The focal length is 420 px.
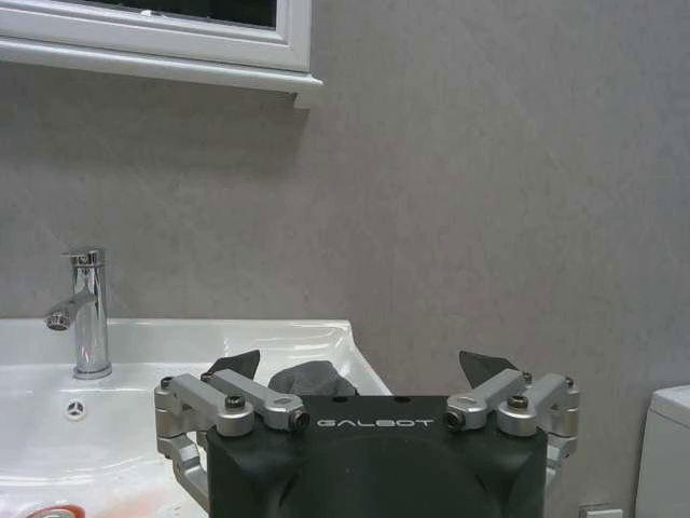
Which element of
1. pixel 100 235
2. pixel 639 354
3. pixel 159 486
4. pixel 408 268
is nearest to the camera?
pixel 159 486

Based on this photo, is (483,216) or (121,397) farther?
(483,216)

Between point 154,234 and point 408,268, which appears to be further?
point 408,268

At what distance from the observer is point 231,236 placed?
698mm

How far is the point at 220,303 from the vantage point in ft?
2.317

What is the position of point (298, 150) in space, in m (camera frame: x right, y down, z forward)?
(-0.067, -0.187, 0.704)

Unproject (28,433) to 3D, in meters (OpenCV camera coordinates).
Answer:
(-0.404, 0.224, 0.546)

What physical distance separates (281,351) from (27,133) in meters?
0.506

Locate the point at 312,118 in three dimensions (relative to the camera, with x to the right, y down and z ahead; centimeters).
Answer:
(-4.3, -24.1, 70.3)

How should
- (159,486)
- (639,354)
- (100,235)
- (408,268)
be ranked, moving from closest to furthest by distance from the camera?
1. (159,486)
2. (100,235)
3. (408,268)
4. (639,354)

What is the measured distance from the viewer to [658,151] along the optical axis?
83.7 cm

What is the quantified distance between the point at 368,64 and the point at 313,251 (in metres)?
0.332

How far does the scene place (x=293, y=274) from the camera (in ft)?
2.376

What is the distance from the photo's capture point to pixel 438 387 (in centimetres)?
80.3

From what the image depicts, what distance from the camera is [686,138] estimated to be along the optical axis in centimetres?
84.6

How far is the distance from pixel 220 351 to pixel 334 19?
1.889 ft

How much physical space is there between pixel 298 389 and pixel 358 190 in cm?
36.3

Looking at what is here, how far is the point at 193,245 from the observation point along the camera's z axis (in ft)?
2.257

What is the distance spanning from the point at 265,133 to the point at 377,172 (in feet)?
0.658

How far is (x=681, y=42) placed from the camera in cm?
82.3

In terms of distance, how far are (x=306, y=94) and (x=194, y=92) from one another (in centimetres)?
18.9

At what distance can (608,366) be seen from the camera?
2.829 ft

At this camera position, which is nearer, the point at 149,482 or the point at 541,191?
the point at 149,482
